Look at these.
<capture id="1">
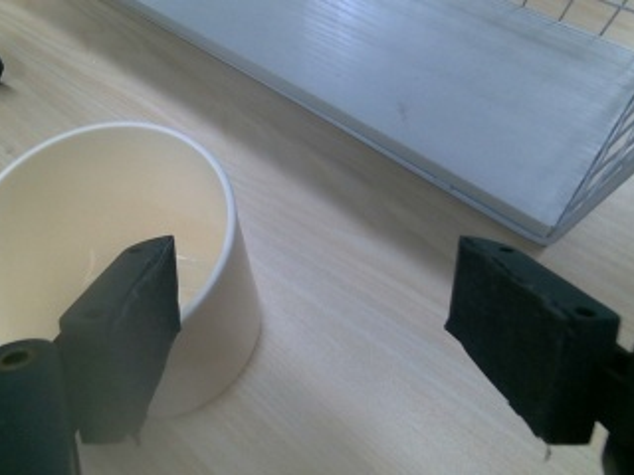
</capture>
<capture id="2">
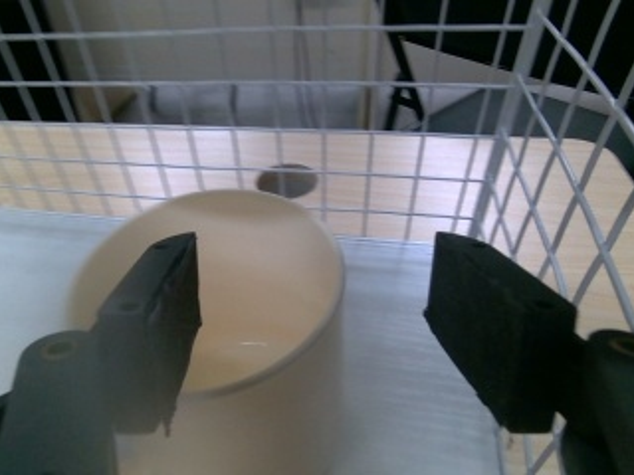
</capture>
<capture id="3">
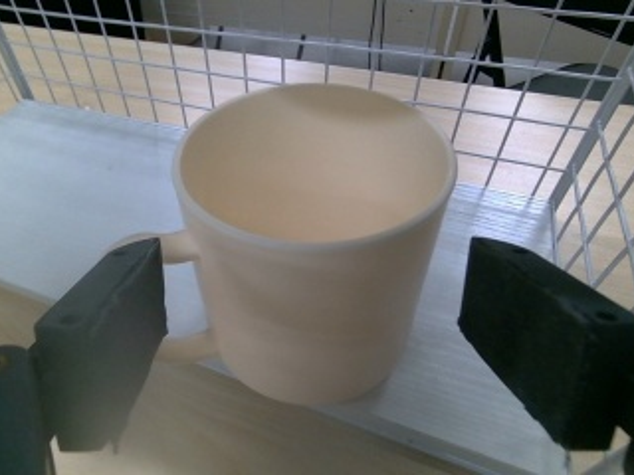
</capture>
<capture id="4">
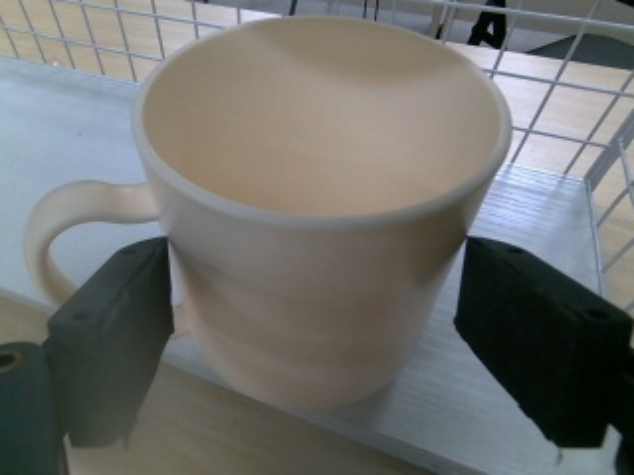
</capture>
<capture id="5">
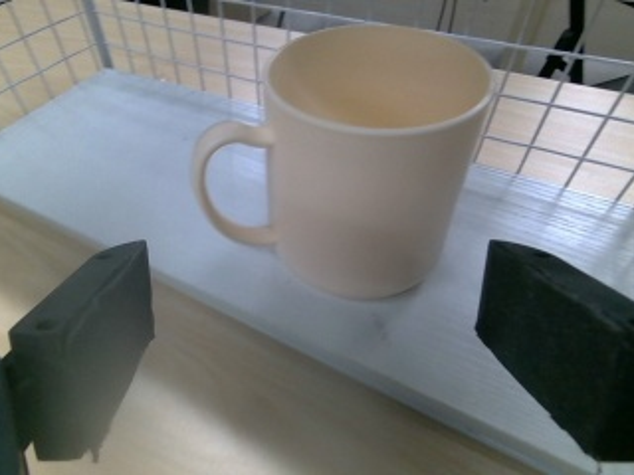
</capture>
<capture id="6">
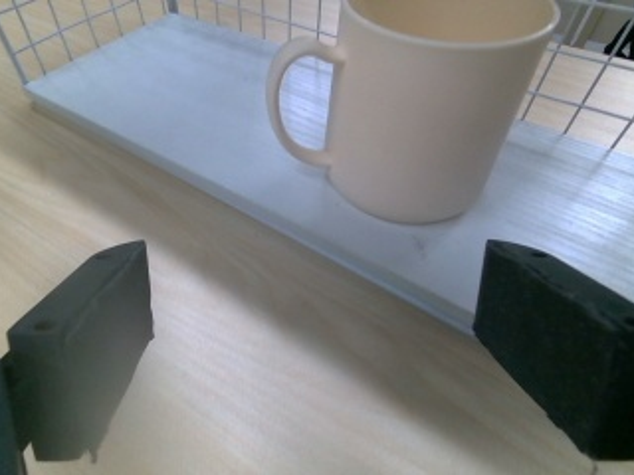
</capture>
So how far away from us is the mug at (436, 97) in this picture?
0.162 metres.

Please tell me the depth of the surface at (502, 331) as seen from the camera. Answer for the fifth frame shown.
0.097 metres.

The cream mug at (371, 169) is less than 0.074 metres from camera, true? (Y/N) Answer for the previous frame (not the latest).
N.

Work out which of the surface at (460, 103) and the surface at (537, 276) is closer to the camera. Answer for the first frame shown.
The surface at (537, 276).

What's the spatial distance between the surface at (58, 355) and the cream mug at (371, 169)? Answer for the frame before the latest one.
0.106 metres.

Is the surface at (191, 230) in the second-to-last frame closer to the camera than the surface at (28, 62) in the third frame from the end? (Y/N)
Y.

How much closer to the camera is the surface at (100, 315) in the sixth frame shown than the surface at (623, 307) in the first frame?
0.143 metres.

